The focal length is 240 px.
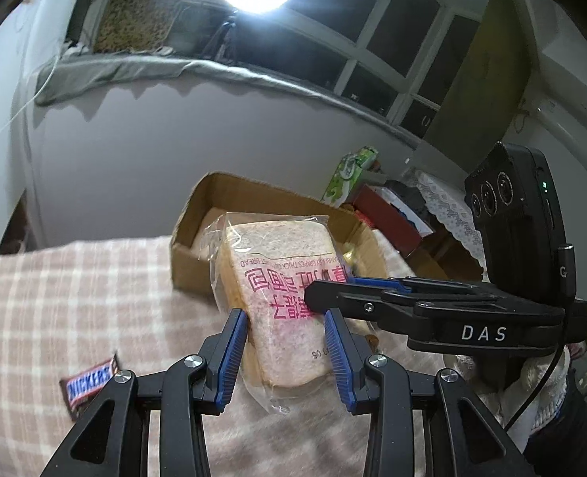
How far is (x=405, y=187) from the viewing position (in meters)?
1.13

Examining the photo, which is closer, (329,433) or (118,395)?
(118,395)

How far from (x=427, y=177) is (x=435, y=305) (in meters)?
1.30

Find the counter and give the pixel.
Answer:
[54, 305]

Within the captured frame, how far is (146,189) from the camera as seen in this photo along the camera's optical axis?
607 mm

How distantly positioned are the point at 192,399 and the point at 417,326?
8.3cm

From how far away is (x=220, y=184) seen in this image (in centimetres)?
34.0

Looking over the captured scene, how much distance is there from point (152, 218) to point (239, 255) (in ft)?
2.26

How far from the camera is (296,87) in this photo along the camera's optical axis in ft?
2.06

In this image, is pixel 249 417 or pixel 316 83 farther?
pixel 316 83

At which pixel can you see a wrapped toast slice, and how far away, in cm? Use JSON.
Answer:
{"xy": [284, 290], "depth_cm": 13.1}

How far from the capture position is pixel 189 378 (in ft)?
0.21

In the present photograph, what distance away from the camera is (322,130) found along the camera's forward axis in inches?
30.91

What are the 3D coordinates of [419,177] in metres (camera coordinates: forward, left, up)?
(1.173, -0.686, 0.338)

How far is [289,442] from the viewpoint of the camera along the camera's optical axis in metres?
0.16

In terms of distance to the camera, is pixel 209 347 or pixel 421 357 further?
pixel 421 357

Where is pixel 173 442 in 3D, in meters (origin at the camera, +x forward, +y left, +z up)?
(0.039, 0.029, -0.050)

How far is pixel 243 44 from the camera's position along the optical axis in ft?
3.33

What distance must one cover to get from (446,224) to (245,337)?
1259 mm
